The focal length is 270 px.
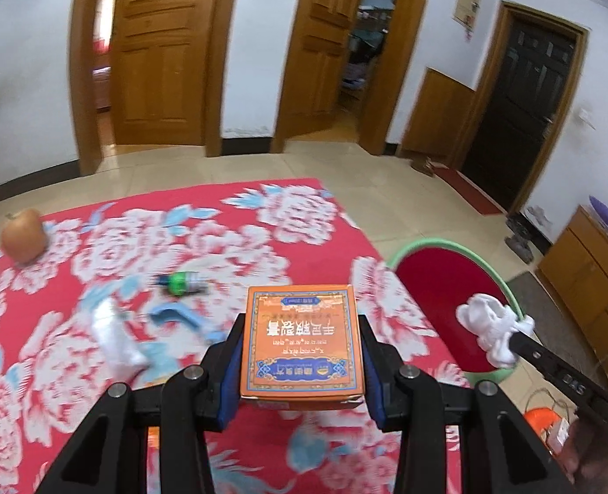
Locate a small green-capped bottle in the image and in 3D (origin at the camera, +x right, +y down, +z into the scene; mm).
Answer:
(182, 284), at (-109, 33, 222)

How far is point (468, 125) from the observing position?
6.928ft

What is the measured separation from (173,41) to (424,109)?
6.637ft

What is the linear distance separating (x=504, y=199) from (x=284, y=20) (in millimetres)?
2355

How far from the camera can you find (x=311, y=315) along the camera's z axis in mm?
100

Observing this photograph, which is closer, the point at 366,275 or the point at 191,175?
the point at 366,275

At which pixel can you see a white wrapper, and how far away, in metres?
(114, 341), 0.155 metres

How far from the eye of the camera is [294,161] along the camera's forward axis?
5.762 feet

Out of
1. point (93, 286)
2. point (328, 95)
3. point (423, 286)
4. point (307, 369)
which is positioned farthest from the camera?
point (328, 95)

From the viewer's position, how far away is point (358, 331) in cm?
9.7

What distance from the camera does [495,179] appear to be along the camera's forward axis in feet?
6.82

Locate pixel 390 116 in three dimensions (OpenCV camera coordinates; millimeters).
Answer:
(702, -1066, 1940)

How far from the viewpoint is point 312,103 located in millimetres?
2070

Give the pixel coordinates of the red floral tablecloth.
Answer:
(68,357)

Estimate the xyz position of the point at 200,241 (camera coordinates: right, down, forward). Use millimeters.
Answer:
(-117, -6, 291)

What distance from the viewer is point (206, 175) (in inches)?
57.44

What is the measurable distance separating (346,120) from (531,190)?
6.898 feet

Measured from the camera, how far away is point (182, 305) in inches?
8.16

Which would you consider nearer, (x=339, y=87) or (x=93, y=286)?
(x=93, y=286)

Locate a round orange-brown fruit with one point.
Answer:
[23,236]

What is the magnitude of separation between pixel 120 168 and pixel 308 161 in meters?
1.29

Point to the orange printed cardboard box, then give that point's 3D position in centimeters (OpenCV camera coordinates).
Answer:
[302, 341], at (-0.1, 3.4, 9.4)
